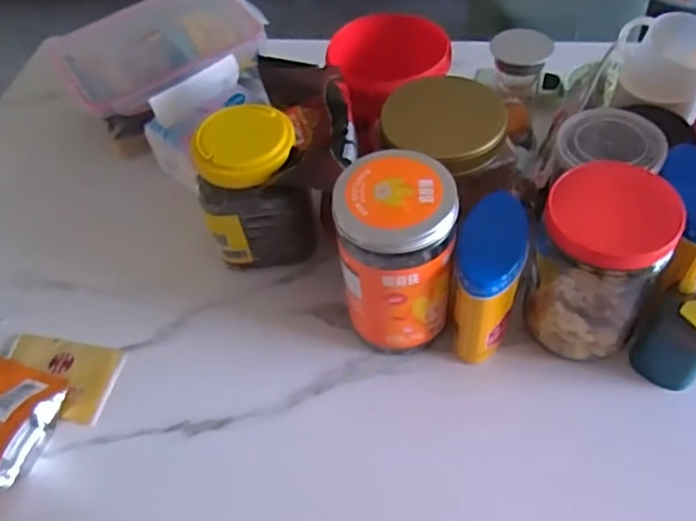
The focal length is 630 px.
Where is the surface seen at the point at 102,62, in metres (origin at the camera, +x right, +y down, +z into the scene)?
(-0.310, -0.251, 0.793)

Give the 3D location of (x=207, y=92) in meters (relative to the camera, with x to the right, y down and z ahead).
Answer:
(-0.158, -0.189, 0.709)

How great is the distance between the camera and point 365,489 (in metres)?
0.583

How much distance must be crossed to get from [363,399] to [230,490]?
143mm

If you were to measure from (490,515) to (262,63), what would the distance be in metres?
0.490

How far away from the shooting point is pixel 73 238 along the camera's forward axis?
72.2cm

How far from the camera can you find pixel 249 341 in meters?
0.620

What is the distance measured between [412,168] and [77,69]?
515 millimetres

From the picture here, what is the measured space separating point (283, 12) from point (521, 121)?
1121 mm

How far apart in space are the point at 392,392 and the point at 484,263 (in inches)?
6.66

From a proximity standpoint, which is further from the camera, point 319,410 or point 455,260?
point 319,410

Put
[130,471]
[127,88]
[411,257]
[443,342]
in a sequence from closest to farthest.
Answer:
[411,257], [130,471], [443,342], [127,88]

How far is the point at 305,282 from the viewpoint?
2.143 feet

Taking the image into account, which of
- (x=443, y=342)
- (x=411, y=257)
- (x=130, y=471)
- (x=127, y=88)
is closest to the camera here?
(x=411, y=257)

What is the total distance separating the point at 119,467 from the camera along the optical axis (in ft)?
1.776

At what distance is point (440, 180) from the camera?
0.484 m

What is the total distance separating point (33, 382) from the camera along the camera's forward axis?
1.904 ft

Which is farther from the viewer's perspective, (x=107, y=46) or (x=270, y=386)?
(x=107, y=46)

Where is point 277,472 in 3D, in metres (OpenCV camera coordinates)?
(-0.064, 0.191, 0.566)

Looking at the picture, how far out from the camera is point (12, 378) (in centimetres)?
59.6

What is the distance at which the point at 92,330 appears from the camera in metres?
0.643

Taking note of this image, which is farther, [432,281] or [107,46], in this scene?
[107,46]

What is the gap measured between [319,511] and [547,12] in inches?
39.41
